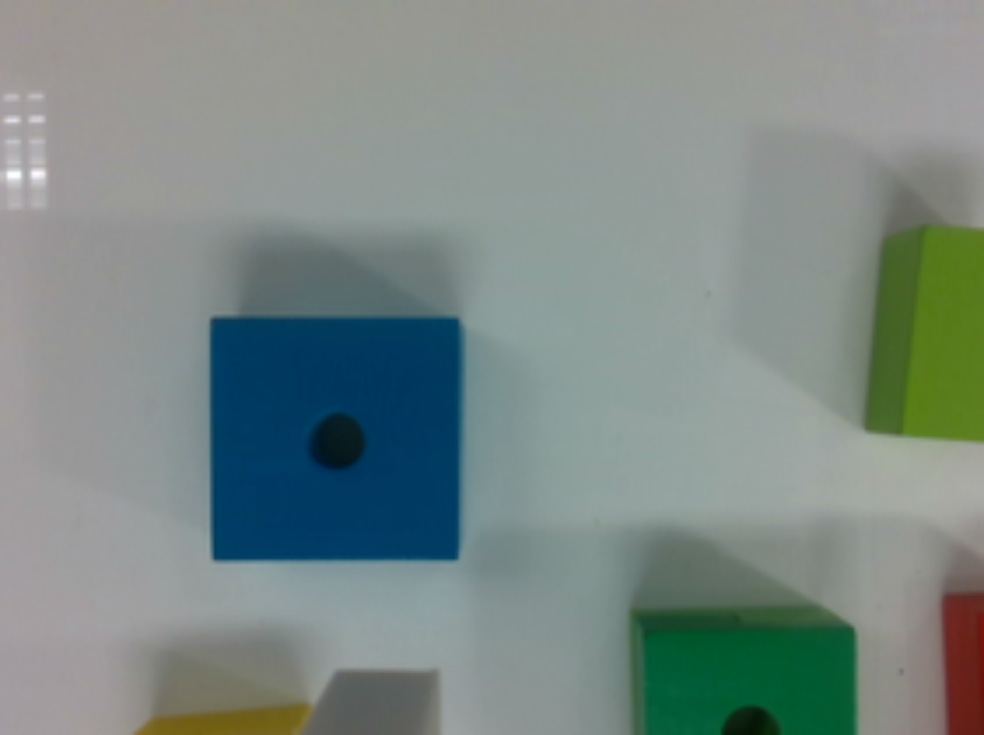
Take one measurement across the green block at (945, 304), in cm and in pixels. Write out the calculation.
Actual span: about 5.7 cm
Edge pixels: (933, 434), (953, 228)
Span in the image = sqrt((953 - 933)^2 + (434 - 228)^2) = 207 px
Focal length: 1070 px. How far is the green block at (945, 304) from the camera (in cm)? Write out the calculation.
Distance = focal length * actual span / span in the image = 1070 * 5.7 / 207 = 29.5 cm
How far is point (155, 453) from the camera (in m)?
0.332
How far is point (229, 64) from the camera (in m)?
0.326
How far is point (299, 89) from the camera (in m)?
0.326
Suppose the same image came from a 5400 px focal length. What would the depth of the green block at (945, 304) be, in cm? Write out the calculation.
Distance = focal length * actual span / span in the image = 5400 * 5.7 / 207 = 148.7 cm
